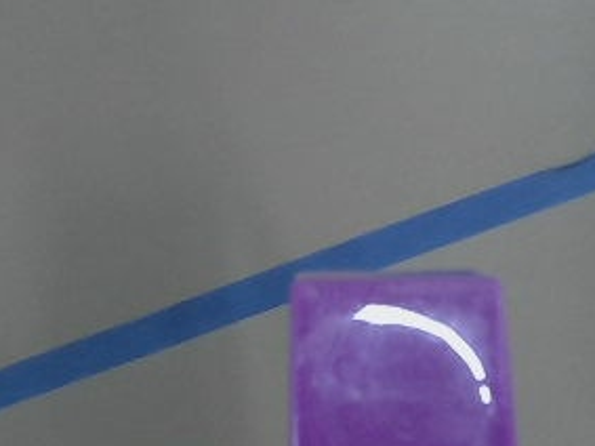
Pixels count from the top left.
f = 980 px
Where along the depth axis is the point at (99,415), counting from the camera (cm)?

25.4 centimeters

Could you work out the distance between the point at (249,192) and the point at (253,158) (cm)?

0.9 centimeters

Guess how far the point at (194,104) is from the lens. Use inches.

10.4 inches

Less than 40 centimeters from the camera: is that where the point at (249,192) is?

yes

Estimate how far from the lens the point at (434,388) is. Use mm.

139 millimeters

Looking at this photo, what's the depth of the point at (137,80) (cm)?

26.6 centimeters

